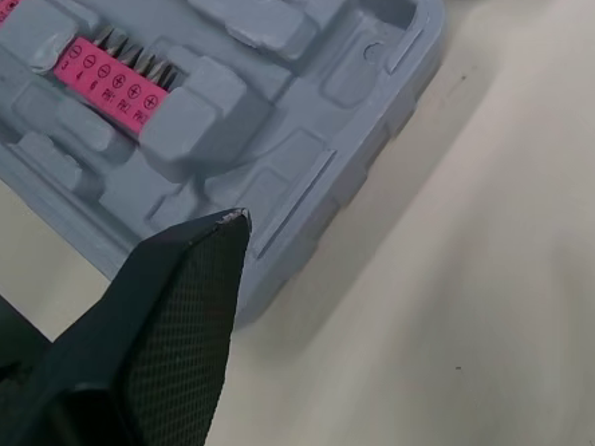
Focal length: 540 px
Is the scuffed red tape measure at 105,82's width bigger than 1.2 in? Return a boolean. false
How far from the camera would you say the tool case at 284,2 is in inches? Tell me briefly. Roughly 6.7 in from the viewpoint.
